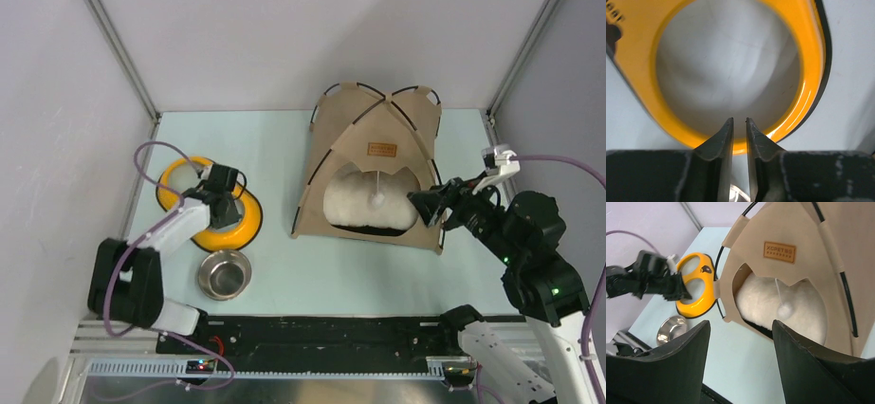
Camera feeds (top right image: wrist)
Input: Along the gripper's pointing direction, would the yellow holder seen at (812, 71) lie beyond a 51 mm advance?
Output: no
Input: Would the gripper have to move left or right to meet the yellow holder seen at (812, 71)?
Output: right
